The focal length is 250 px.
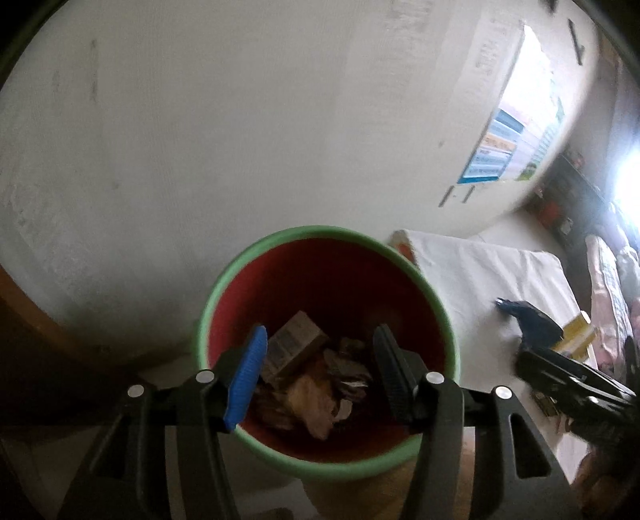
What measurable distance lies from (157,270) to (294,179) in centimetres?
26.2

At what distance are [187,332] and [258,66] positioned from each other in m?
0.54

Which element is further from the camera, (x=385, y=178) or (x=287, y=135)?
(x=385, y=178)

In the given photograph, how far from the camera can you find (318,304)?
33.5 centimetres

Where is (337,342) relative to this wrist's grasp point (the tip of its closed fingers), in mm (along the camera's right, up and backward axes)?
(25, -72, -219)

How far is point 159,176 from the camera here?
0.23m

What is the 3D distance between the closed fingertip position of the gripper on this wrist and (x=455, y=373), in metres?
0.14

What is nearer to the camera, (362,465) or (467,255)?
(362,465)

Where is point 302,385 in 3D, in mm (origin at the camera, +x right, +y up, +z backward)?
(-23, -151, -295)

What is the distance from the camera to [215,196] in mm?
302

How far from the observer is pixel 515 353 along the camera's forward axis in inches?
9.70

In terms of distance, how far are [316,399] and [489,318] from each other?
259mm

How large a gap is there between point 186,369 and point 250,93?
0.65 metres

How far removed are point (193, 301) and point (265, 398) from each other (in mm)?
254

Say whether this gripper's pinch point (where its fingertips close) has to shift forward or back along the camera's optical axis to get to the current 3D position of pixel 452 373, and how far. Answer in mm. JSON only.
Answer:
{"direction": "forward", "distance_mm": 51}

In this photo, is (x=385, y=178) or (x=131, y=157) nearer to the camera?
(x=131, y=157)

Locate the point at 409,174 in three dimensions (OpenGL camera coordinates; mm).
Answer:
(193, 206, -479)

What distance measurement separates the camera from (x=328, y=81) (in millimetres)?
241

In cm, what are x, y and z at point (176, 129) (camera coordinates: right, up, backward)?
(-15.6, 15.3, -20.1)

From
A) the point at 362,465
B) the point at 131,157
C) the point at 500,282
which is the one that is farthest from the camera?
the point at 500,282

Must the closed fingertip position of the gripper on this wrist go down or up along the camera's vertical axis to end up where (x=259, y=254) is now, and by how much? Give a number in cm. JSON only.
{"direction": "up", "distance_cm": 5.0}

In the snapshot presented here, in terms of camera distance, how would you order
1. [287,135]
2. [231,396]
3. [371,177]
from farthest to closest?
1. [371,177]
2. [287,135]
3. [231,396]

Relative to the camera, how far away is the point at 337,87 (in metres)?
0.25

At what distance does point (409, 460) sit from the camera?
0.13 m

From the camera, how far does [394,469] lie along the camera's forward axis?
4.91 inches

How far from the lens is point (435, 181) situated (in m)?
0.55

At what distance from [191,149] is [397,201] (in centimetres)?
45.2
